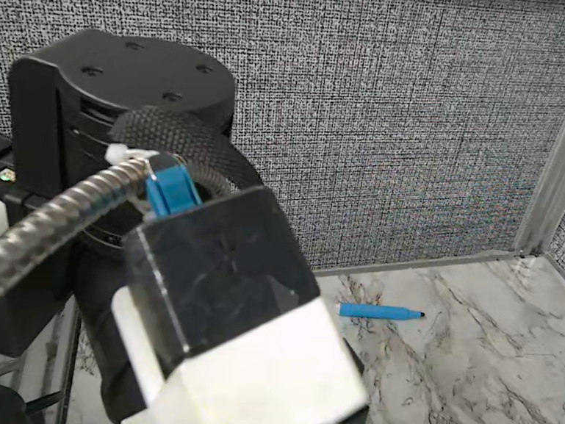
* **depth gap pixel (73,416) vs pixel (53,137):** 34.7 cm
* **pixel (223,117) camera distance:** 17.0 cm
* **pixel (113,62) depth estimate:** 17.2 cm
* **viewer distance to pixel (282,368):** 7.8 cm
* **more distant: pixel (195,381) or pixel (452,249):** pixel (452,249)
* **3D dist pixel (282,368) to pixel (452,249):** 81.4 cm
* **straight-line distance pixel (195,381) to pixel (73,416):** 52.1 cm
